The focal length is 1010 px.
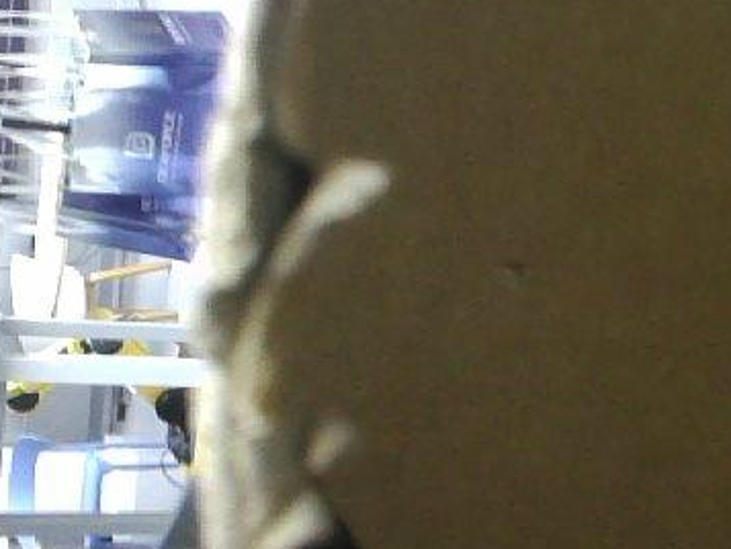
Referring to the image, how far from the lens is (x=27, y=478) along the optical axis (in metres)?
4.709

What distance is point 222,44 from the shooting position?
2.473 meters

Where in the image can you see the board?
(580, 248)

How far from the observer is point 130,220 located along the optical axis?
2.733 metres

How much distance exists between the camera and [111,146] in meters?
2.485

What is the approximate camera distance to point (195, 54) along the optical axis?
2403 mm

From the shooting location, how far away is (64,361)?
2005 mm

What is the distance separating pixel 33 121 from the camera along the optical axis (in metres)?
2.475

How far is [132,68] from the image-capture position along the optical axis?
7.825ft
